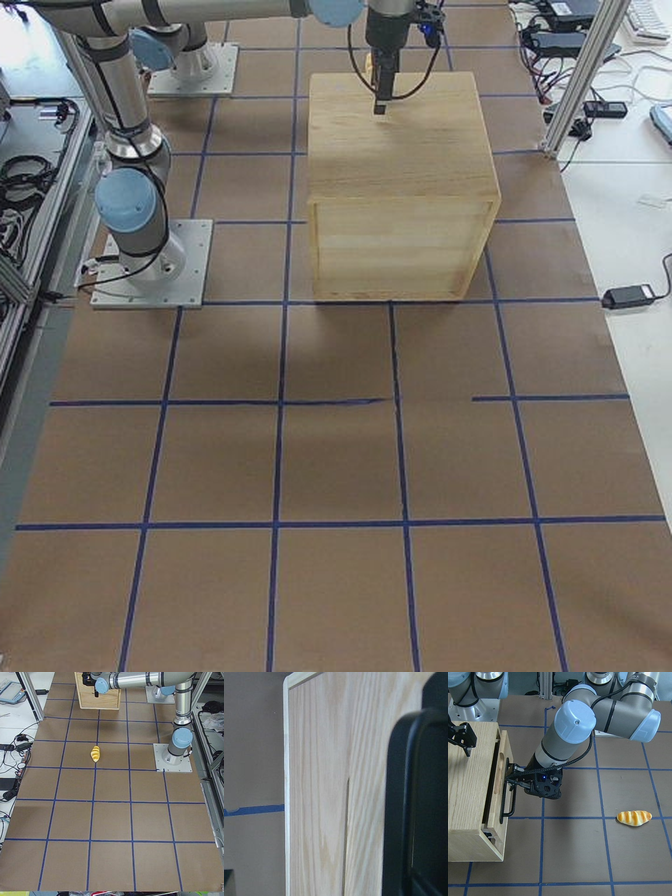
gripper tip distance to the bar at <396, 817>: 6.0 cm
